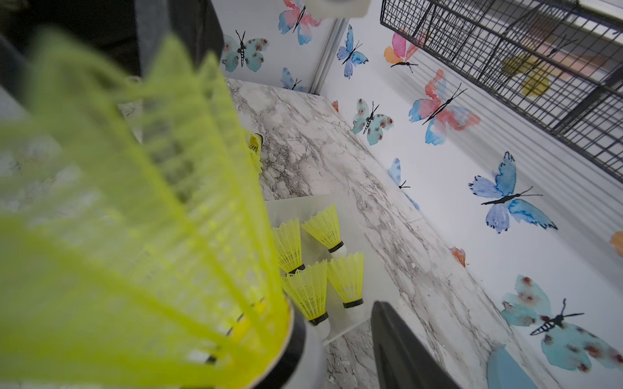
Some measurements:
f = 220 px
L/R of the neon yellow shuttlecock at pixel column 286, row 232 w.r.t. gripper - Left.
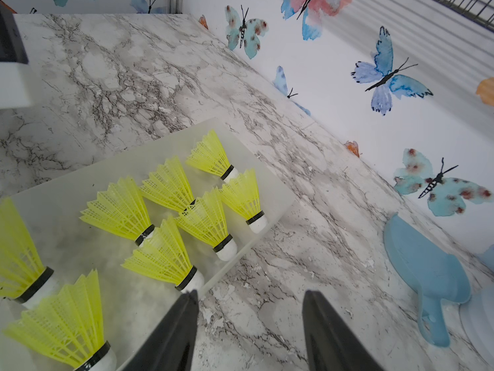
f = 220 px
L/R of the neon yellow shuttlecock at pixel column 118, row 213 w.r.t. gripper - Left.
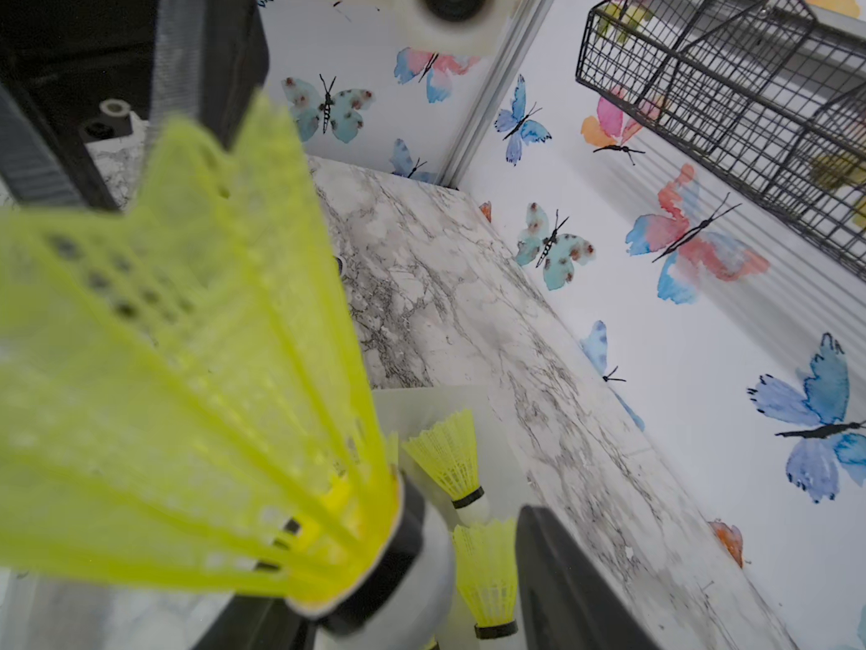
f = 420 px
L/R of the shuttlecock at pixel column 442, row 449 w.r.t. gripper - Right.
